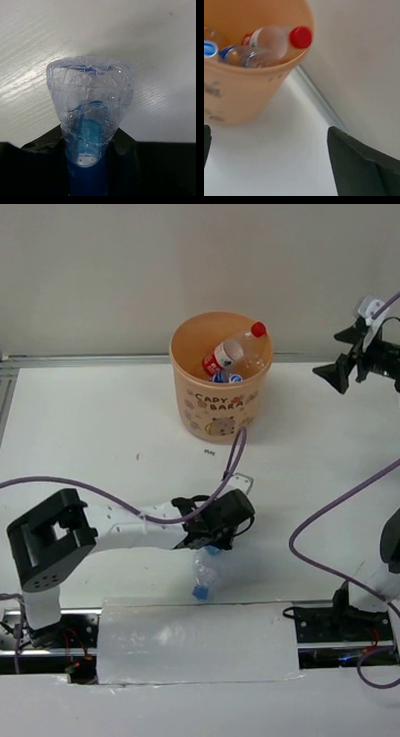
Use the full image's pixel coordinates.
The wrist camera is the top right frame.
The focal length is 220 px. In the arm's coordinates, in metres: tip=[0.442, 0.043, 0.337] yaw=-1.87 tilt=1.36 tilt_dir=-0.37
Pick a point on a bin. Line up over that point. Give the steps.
Bin: pixel (233, 91)
Going straight down, the gripper lands at: (222, 184)
Gap right in the image ~ -0.014 m (as if seen from straight overhead; perspective puts the point's pixel right of the landing spot)
Gap up in the image ~ 0.109 m
Image right, in the arm's axes = (cos(yaw), sin(yaw)) = (cos(-1.87), sin(-1.87)) = (-0.295, -0.956)
Image up, in the arm's axes = (-sin(yaw), cos(yaw)) = (0.956, -0.295)
Move = gap right * image right + gap up * image up = -0.014 * (-0.295, -0.956) + 0.109 * (0.956, -0.295) = (0.108, -0.019) m
Target = tip + move = (0.442, 0.043) + (0.108, -0.019) = (0.550, 0.024) m
Length of the move = sqrt(0.108**2 + (-0.019)**2) = 0.110 m
Lined up before the move (within 0.02 m)? 0.110 >= 0.02, so no
